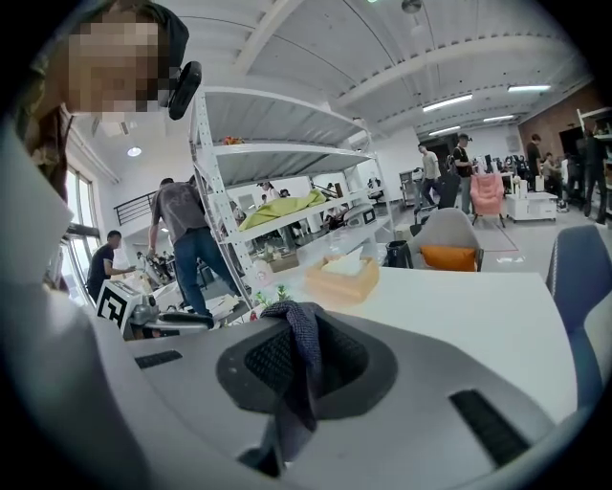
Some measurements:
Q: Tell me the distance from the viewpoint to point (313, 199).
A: It's about 94.9 centimeters away.
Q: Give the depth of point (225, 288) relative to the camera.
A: Its depth is about 216.1 centimeters.
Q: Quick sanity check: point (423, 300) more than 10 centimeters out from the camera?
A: Yes.
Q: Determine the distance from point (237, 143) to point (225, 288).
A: Around 221.8 centimeters, point to point.
